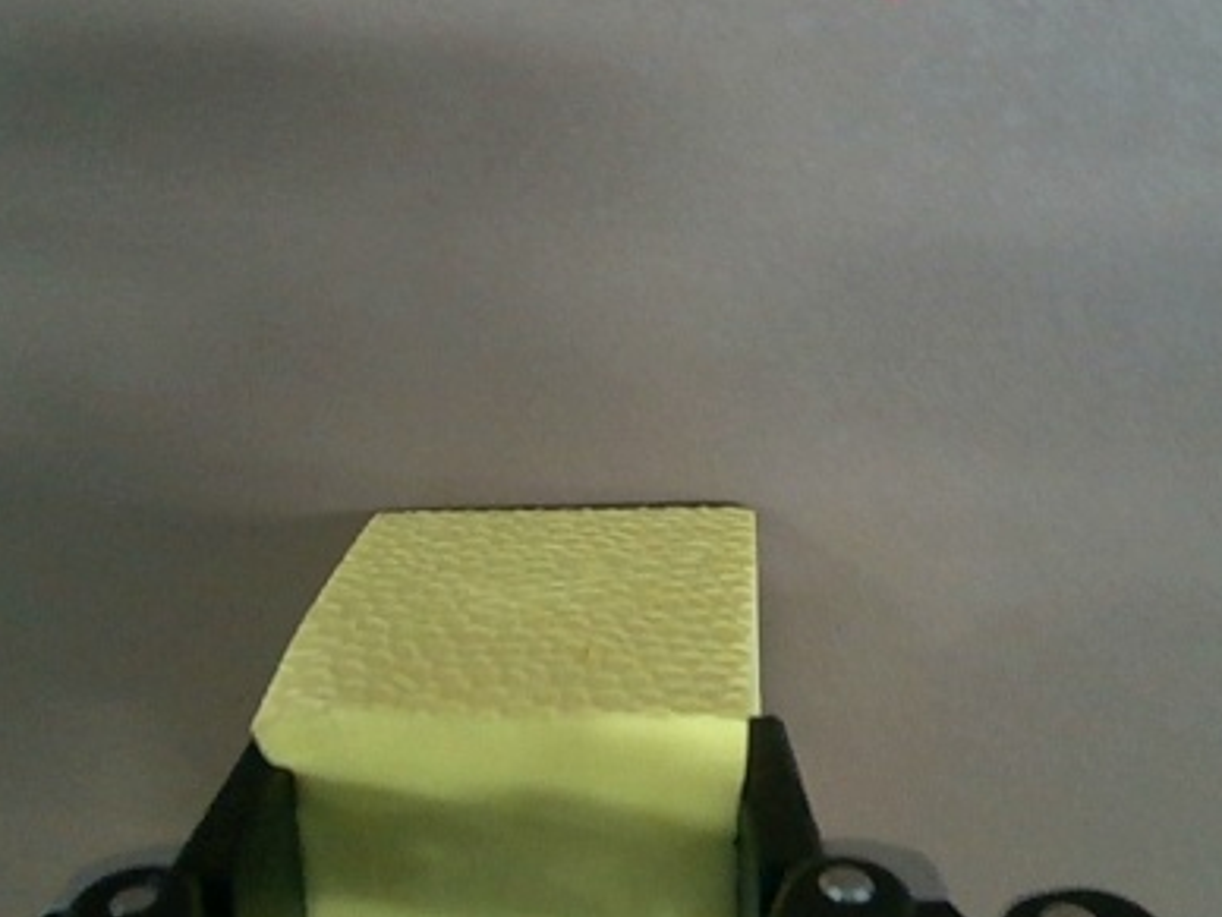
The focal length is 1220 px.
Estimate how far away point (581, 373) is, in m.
0.188
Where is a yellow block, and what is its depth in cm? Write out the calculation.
Location: (508, 707)
Edge pixels: (300, 792), (738, 792)
Size in the image = 738 - 300 = 438 px
Real size ≈ 5.0 cm
Distance = focal length × real size / size in the image = 1220 × 5.0 / 438 = 13.9 cm
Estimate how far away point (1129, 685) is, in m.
0.195
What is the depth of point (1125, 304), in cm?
18.0
